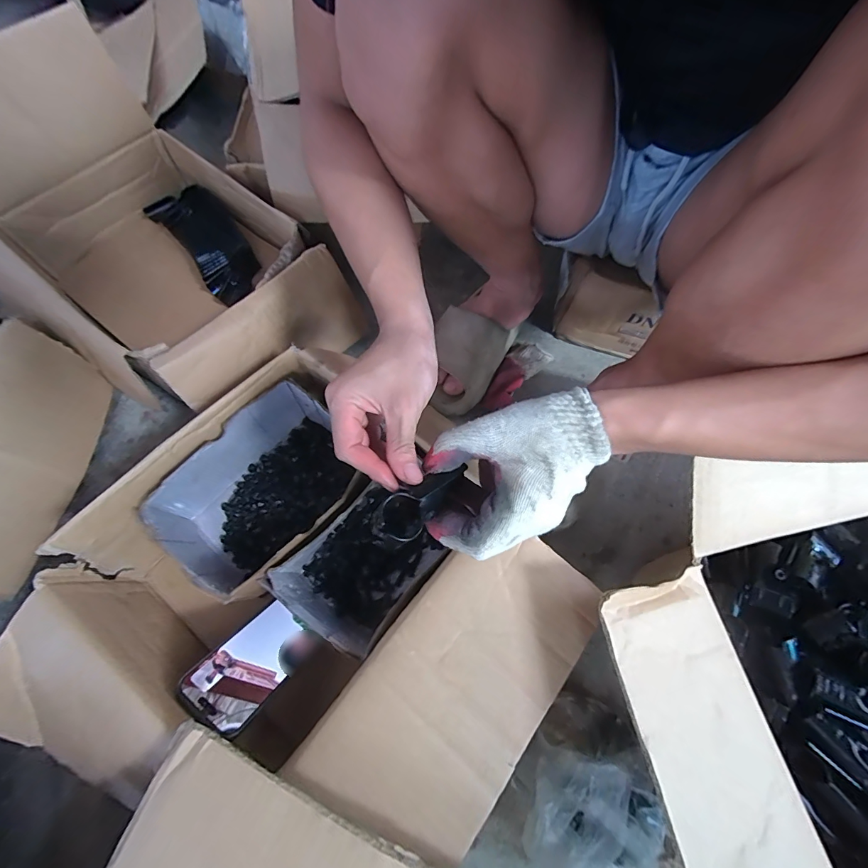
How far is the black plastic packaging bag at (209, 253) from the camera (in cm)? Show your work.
Opposite edges: (168, 196), (250, 292)
Actual size ≈ 19.8 cm
Size in the image = √((250 − 168)² + (292 − 196)²) = 126 px
Focal length ≈ 400 px
Distance from the camera = focal length × actual size / size in the image = 400 × 19.8 / 126 = 62.9 cm
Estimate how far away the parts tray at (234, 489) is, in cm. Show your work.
Opposite edges: (171, 556), (328, 413)
Actual size ≈ 24.6 cm
Size in the image = √((328 − 171)² + (556 − 413)²) = 212 px
Distance from the camera = focal length × actual size / size in the image = 400 × 24.6 / 212 = 46.4 cm
